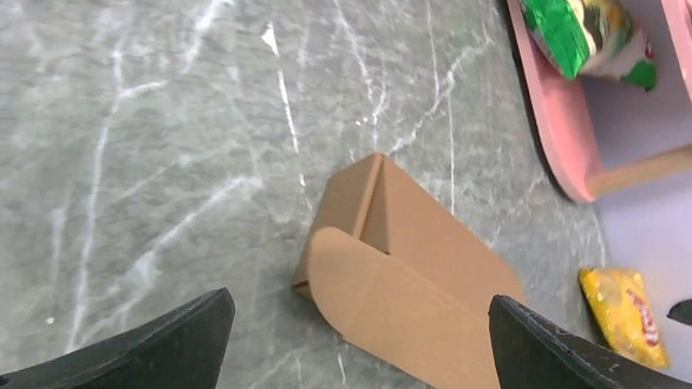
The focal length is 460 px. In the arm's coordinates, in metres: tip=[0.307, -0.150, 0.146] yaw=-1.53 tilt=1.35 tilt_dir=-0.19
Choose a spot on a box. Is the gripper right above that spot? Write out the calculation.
Box: at (397, 274)
Where the gripper would land: (183, 348)
Error right in the image ≈ 0.077 m
Error up in the image ≈ 0.040 m
Image right, in the arm's axes = (cos(yaw), sin(yaw)) = (cos(-1.53), sin(-1.53)) = (0.041, -0.999)
Image up, in the arm's axes = (-sin(yaw), cos(yaw)) = (0.999, 0.041)
Move = error right * image right + error up * image up = 0.077 * (0.041, -0.999) + 0.040 * (0.999, 0.041) = (0.043, -0.075) m
Goal = tip + move = (0.307, -0.150) + (0.043, -0.075) = (0.350, -0.225) m
Distance to move = sqrt(0.043^2 + (-0.075)^2) = 0.086 m
Lined up (within 0.02 m)? 0.086 >= 0.02, so no
